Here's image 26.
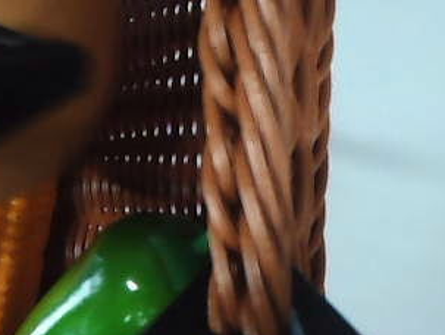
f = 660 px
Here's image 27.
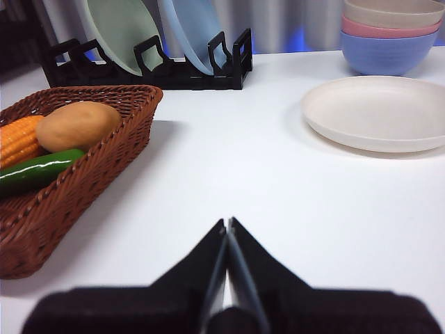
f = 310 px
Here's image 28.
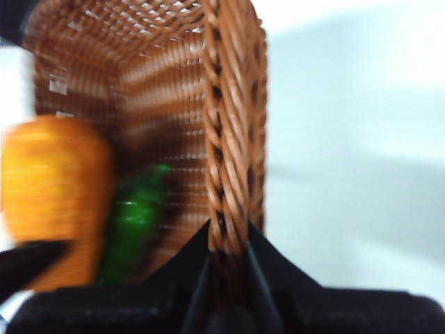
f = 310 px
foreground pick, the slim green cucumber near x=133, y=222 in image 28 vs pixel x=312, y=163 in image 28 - the slim green cucumber near x=133, y=222 in image 28
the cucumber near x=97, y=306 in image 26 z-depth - 158 mm
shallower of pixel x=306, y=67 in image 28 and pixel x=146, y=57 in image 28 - pixel x=146, y=57 in image 28
